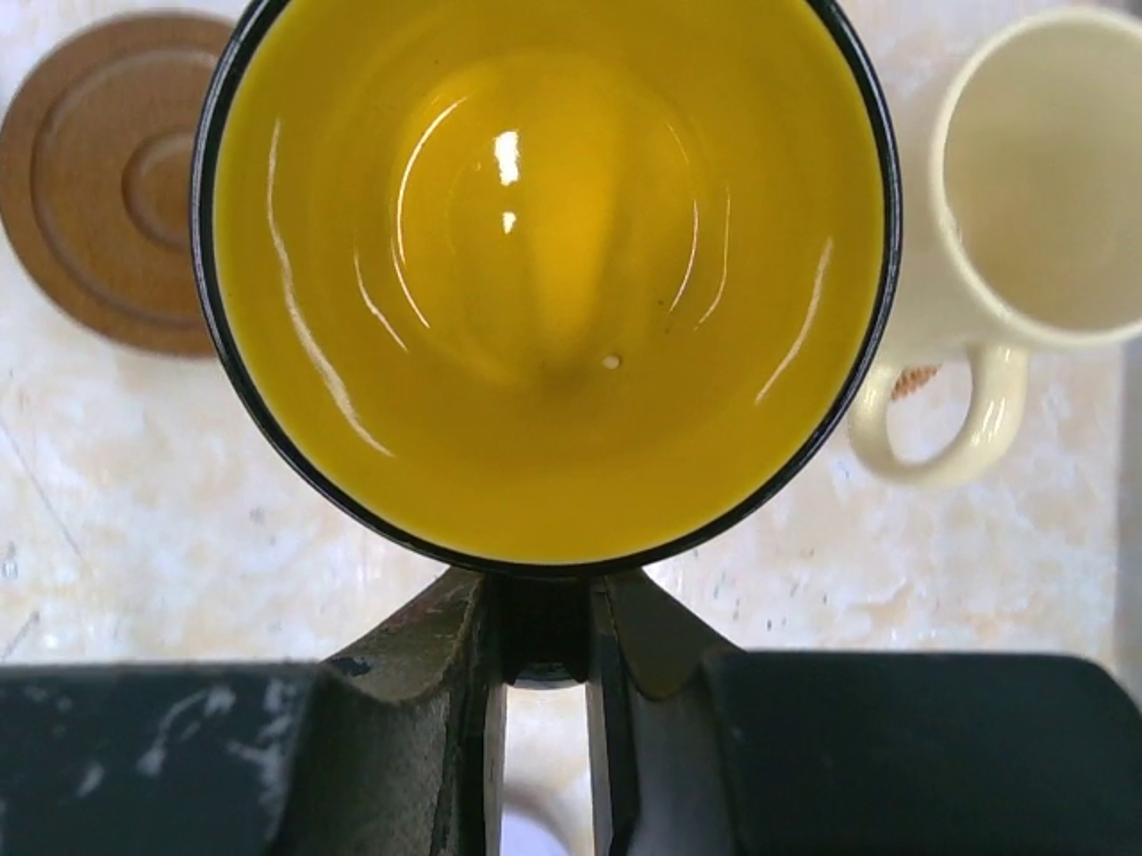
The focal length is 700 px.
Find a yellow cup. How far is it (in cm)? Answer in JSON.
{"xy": [545, 266], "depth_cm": 12.3}
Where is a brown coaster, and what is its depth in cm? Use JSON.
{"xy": [97, 134], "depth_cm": 21.7}
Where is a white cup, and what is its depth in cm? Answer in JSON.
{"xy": [1021, 143], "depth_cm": 20.3}
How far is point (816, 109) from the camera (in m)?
0.092
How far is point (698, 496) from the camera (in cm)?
9.8
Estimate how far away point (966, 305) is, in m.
0.165
